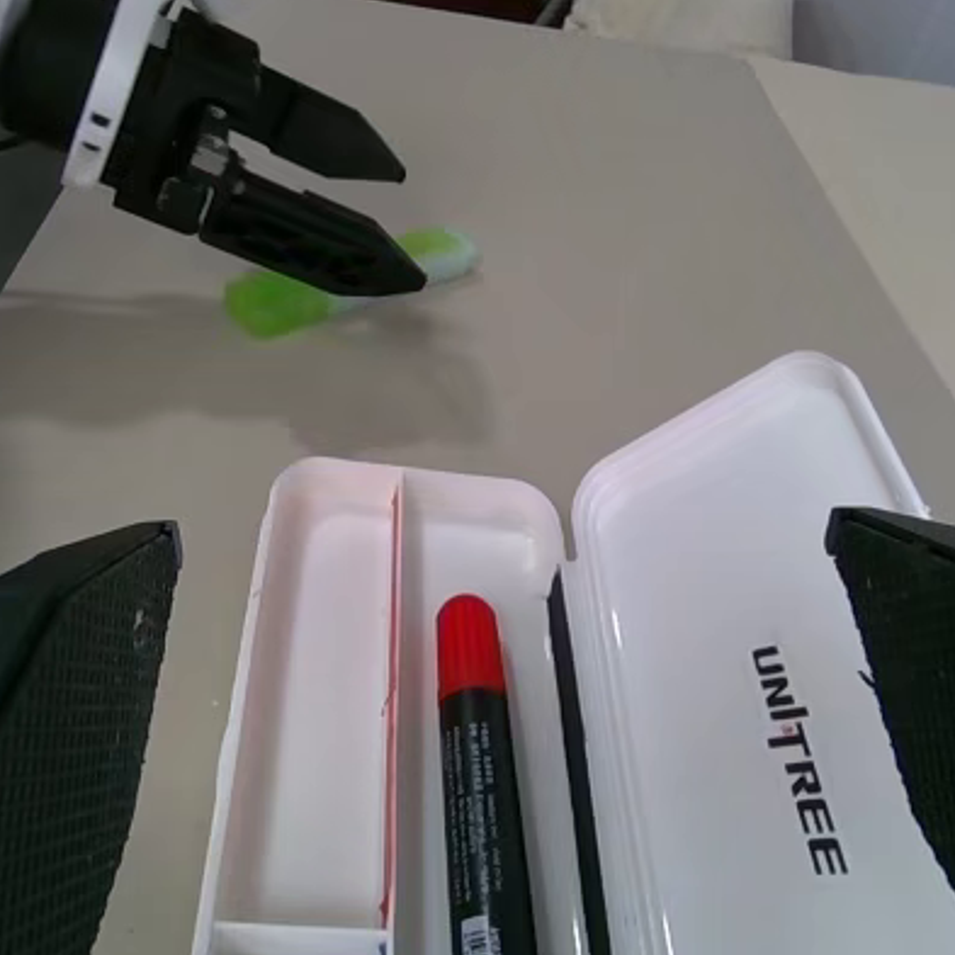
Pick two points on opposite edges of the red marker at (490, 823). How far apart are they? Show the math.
Real size ≈ 1.7 cm
Edge pixels: (445, 828), (520, 820)
Size in pixels = √((520 − 445)² + (828 − 820)²) = 75 px
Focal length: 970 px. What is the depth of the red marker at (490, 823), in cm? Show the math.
Depth = focal length × real size / size in pixels = 970 × 1.7 / 75 = 22.0 cm
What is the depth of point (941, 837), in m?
0.082
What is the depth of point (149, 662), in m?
0.091
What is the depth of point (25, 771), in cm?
6.6
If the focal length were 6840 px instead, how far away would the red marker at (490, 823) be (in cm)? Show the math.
Depth = focal length × real size / size in pixels = 6840 × 1.7 / 75 = 155.0 cm
